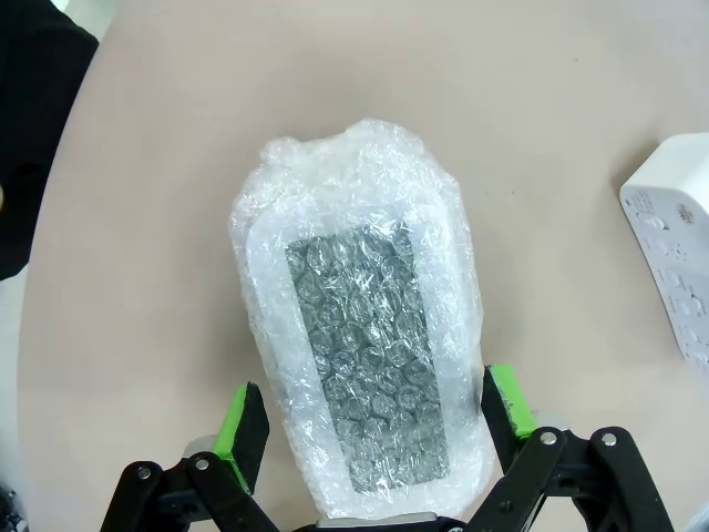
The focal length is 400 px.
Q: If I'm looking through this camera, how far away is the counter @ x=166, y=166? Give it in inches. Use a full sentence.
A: In camera coordinates, the counter @ x=166, y=166 has a depth of 6.9 inches.
